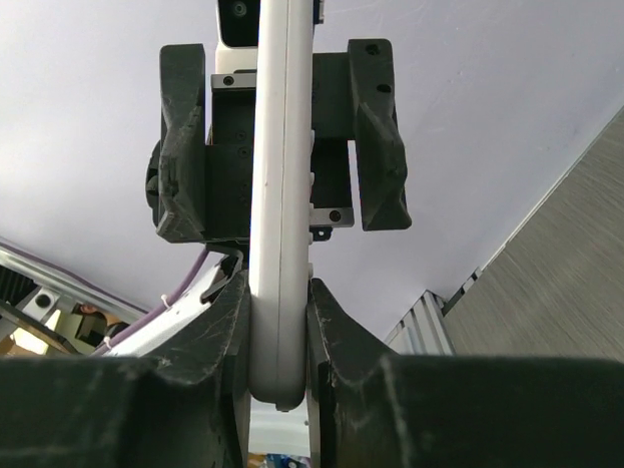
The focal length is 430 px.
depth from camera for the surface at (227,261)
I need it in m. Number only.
0.351

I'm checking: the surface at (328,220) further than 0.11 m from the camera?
yep

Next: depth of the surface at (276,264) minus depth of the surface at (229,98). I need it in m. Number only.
-0.119

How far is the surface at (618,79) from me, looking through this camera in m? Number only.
0.584

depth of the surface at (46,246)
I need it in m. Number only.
0.731

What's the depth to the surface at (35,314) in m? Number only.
0.691

